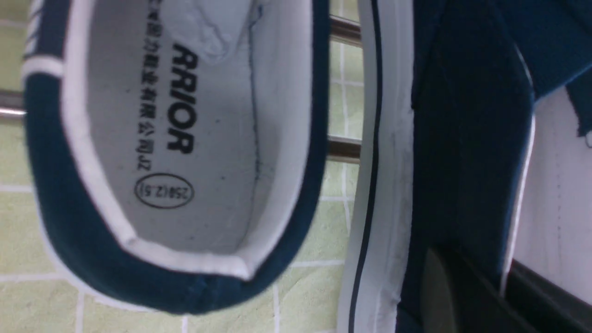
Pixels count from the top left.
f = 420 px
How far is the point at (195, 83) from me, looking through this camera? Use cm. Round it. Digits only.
14
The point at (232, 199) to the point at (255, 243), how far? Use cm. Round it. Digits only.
5
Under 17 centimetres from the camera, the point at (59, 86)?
yep
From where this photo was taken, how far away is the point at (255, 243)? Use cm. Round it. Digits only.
9
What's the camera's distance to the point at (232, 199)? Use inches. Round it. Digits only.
5
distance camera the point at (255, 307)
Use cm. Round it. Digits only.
23
